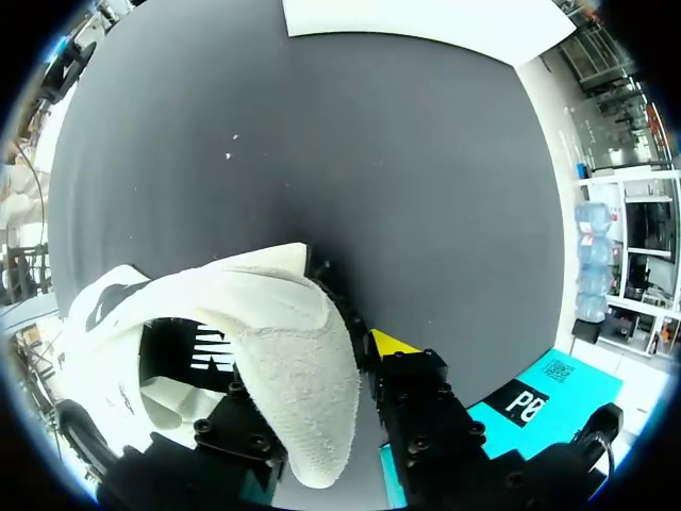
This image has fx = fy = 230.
Operator: In the actual world, point (236, 237) is how far from point (244, 155)?
Robot: 5.7 cm
Operator: Please tell me the depth of point (244, 155) as seen from the camera.
Robot: 13.6 cm
Operator: Find the distance between point (353, 172) and the camera.
Robot: 14.7 cm
Operator: Report the depth value at point (236, 237).
Robot: 13.9 cm
Operator: Report the point-to-point distance between point (475, 410) and point (353, 172).
Robot: 27.2 cm
Operator: Compute the norm of the vector from point (371, 215) to point (380, 153).
Robot: 4.6 cm
